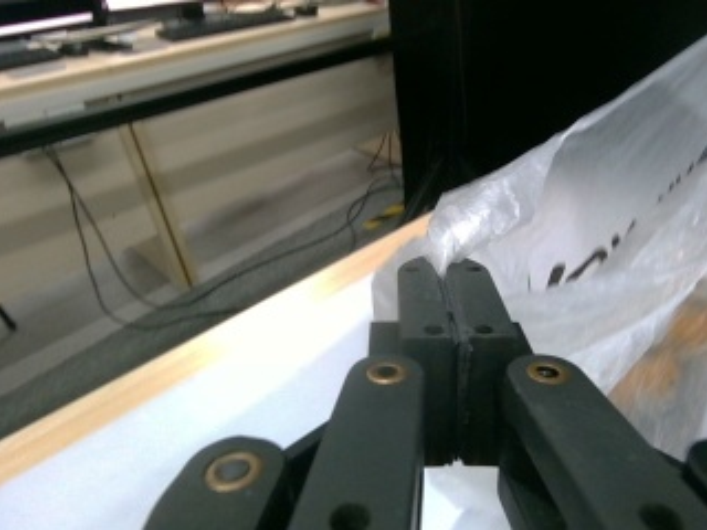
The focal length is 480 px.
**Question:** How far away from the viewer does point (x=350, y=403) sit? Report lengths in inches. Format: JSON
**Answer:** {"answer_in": 2.6}

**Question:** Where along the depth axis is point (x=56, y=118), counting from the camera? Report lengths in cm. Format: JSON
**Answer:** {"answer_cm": 92.6}

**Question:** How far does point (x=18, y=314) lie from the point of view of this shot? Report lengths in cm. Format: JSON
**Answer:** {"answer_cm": 170.6}

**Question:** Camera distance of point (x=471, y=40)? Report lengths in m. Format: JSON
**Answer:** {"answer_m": 1.435}

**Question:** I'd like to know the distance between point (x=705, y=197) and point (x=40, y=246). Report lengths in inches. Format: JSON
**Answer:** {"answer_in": 60.6}

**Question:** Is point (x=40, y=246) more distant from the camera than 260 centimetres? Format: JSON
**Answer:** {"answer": false}

